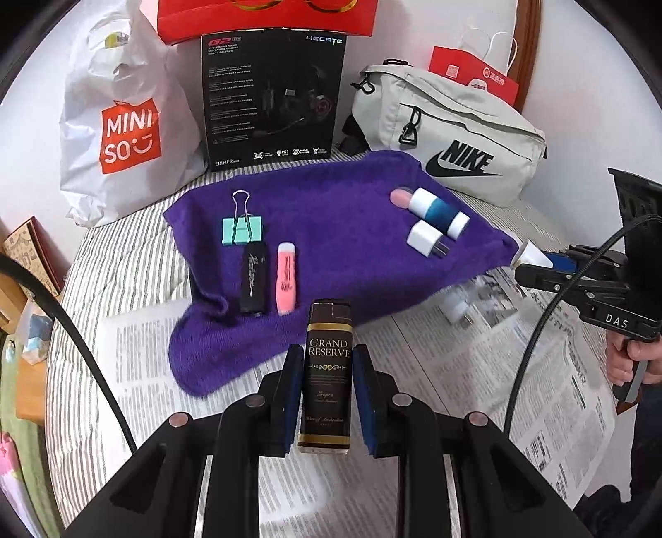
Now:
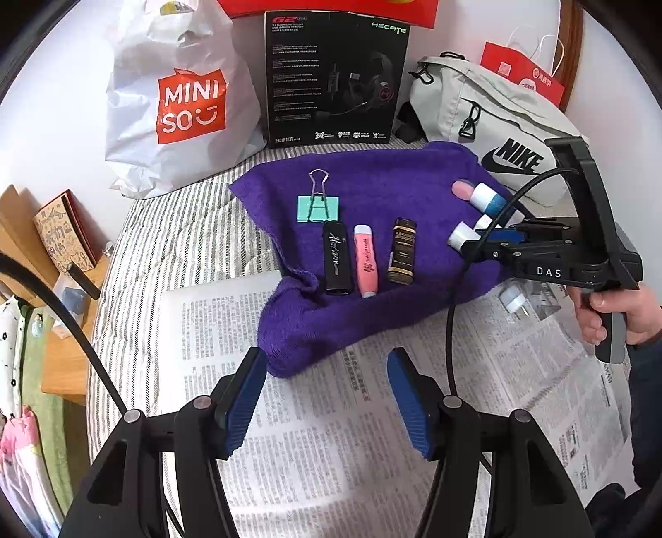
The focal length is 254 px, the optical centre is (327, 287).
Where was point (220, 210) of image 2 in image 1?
[157, 236]
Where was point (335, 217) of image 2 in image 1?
[258, 238]
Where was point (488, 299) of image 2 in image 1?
[423, 309]
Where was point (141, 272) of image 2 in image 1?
[87, 299]
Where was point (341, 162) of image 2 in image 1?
[271, 180]
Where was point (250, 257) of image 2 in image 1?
[178, 282]
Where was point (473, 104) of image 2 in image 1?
[413, 109]
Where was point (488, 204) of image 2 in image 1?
[427, 210]
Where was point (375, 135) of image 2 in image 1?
[315, 150]
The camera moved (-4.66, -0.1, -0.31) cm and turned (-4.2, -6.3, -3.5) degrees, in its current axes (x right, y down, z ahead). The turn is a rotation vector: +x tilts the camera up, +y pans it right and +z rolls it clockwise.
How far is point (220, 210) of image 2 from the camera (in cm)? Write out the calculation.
Same point in image 1: (157, 236)
Lens distortion: too large to triangulate
Estimated depth ≈ 27.3 cm
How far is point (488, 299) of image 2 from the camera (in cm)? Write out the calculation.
Same point in image 1: (423, 309)
Lens distortion: too large to triangulate
Estimated depth ≈ 21.7 cm
